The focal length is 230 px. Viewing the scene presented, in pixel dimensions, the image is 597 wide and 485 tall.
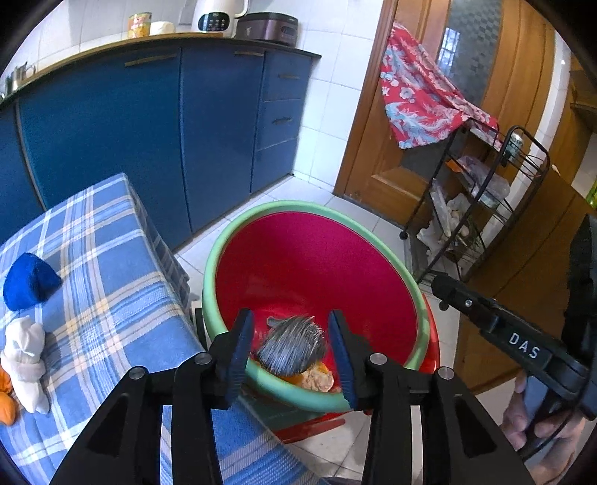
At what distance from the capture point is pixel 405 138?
2.623 feet

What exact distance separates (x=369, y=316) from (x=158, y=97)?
72.1 centimetres

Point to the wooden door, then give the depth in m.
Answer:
[373, 149], 1.051 m

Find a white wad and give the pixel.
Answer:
(24,358)

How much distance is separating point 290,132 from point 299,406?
125.3 centimetres

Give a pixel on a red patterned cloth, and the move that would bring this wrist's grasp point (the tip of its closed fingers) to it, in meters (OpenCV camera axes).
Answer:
(422, 93), offset (0.556, -0.730, 0.562)

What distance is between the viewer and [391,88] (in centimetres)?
75.5

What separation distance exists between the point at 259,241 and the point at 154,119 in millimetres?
531

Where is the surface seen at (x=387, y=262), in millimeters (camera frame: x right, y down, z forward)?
(128, 11, 297)

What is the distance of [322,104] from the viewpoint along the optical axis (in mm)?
1031

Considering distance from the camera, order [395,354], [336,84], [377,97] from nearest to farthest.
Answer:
[395,354] → [377,97] → [336,84]

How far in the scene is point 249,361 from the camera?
6.07 inches

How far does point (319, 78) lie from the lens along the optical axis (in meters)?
0.942

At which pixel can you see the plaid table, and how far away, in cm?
(112, 291), 15.1 cm

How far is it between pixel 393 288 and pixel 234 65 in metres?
0.818

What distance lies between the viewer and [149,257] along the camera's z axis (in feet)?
0.602

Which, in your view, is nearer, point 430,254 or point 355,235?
point 355,235

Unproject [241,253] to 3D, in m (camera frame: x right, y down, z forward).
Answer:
(-0.062, -0.002, 0.268)

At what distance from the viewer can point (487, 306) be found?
0.108 m

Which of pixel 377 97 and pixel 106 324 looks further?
pixel 377 97

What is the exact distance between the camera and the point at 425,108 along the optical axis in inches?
27.60
